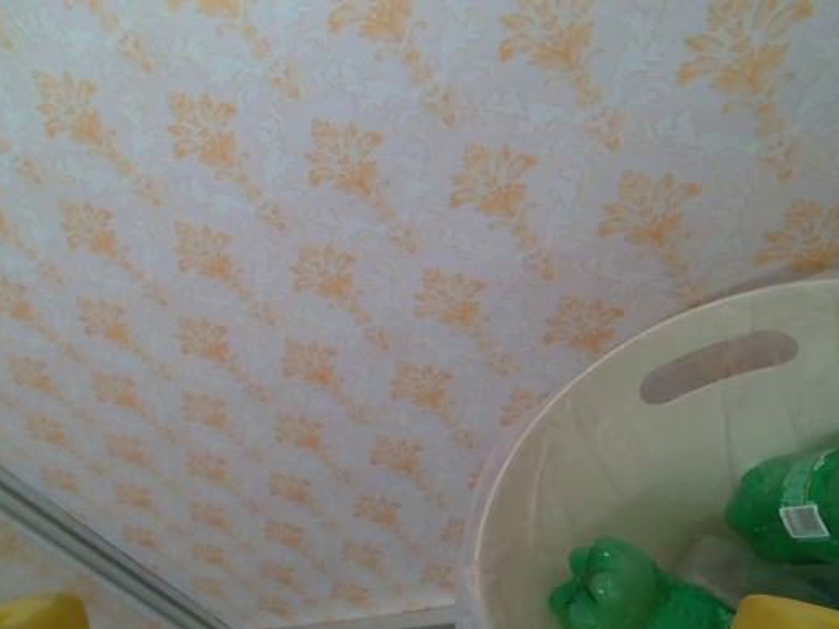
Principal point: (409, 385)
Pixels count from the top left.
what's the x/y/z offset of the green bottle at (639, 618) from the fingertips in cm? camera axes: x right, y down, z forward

(12.1, 8.7, 24.0)

